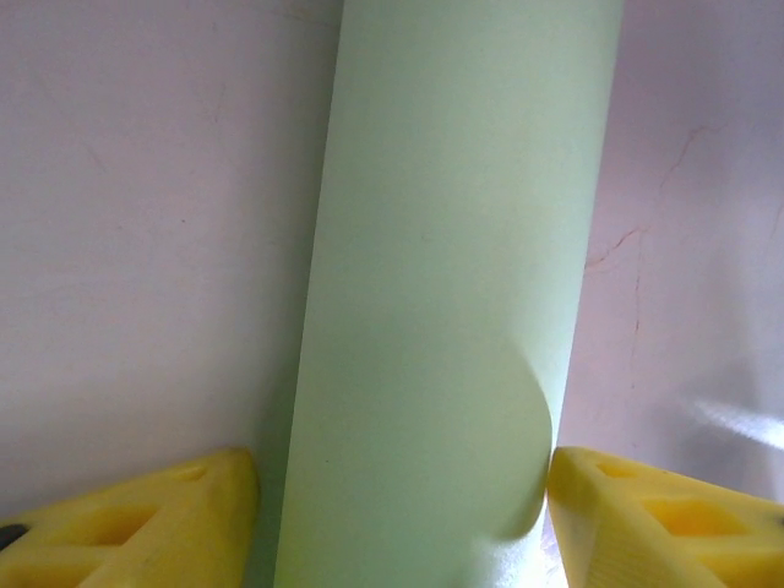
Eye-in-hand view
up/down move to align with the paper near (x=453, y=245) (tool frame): 45 millimeters up
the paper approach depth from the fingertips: 5 millimeters
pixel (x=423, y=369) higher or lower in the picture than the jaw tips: higher
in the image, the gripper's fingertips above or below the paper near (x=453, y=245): below
